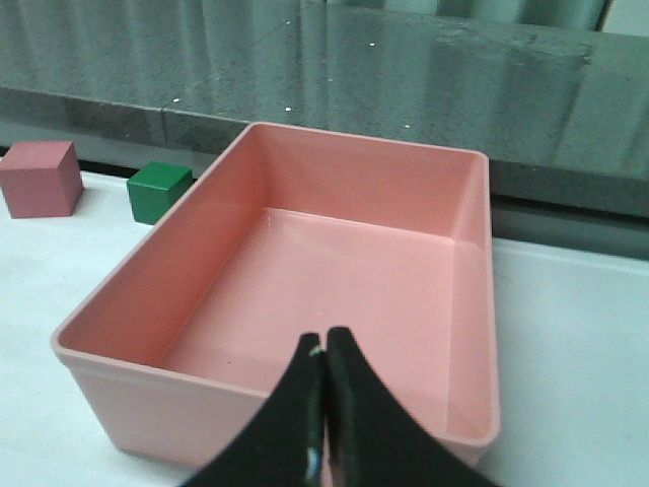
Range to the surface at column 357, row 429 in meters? 0.074
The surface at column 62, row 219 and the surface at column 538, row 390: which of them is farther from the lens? surface at column 62, row 219
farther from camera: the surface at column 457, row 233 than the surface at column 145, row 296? yes
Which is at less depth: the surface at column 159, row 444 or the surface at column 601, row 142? surface at column 159, row 444
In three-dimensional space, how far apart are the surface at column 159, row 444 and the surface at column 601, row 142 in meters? 0.509
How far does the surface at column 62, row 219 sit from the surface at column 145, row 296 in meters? 0.249
